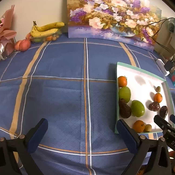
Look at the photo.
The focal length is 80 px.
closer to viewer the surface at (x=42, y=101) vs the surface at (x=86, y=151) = surface at (x=86, y=151)
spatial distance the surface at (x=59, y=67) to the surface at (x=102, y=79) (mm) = 154
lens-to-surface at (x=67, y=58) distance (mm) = 299
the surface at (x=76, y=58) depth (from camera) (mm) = 301
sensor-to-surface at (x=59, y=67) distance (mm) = 274
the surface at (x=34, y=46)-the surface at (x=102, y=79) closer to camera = surface at (x=102, y=79)
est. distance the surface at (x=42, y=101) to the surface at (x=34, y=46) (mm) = 359
